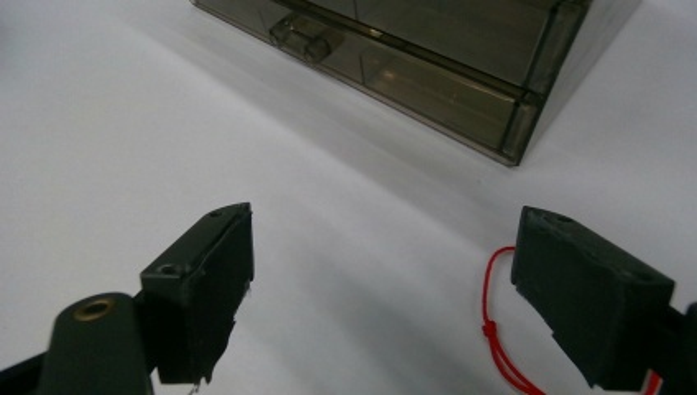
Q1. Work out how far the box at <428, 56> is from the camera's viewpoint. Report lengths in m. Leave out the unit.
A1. 0.133

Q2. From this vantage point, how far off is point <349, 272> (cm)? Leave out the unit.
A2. 13.3

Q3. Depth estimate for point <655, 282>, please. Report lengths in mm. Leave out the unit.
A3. 61

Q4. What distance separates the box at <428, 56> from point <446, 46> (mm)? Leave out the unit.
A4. 10

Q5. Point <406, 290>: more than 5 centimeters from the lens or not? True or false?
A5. true

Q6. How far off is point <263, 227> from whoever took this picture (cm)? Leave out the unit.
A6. 14.8

